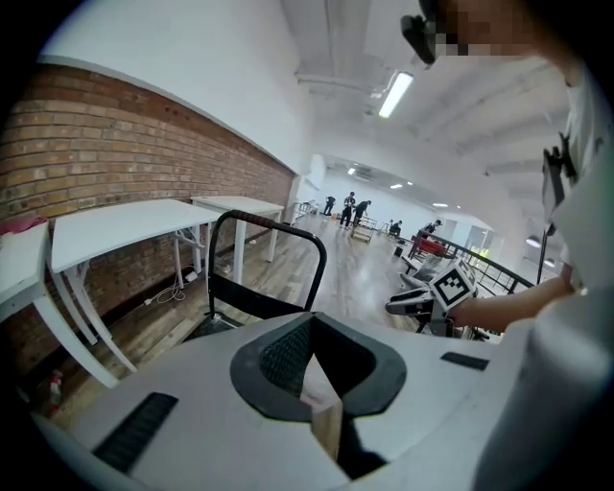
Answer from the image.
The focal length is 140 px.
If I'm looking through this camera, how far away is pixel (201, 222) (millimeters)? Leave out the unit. 592
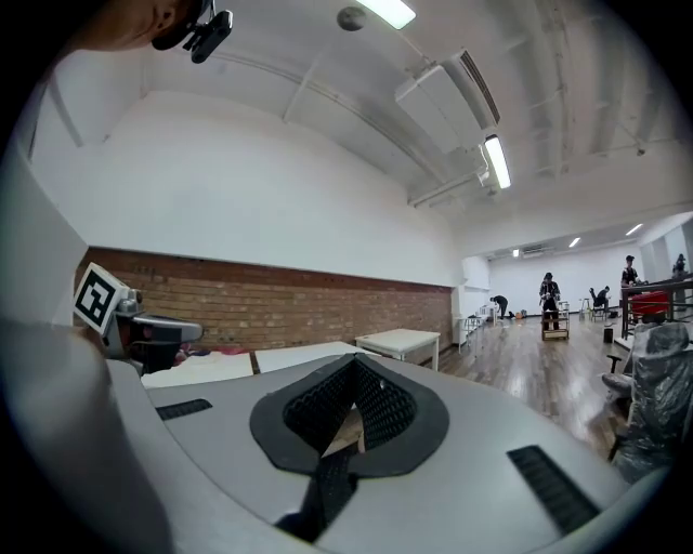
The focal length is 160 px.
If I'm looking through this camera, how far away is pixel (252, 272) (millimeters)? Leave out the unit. 1183
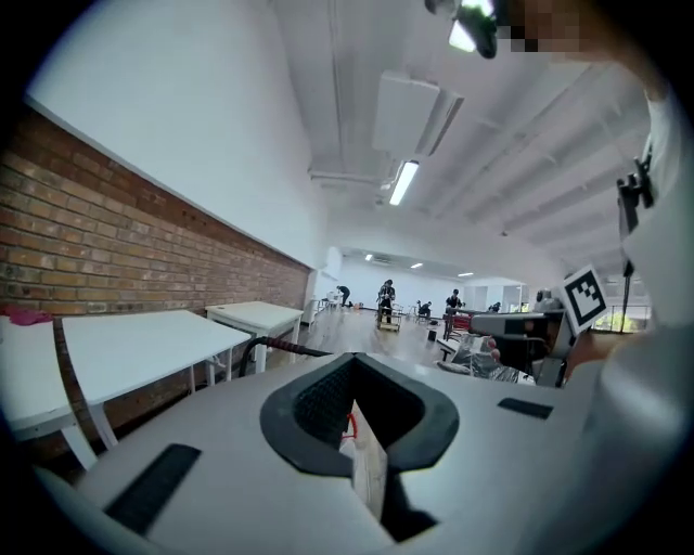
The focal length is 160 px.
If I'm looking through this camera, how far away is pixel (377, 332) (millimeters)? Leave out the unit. 4330
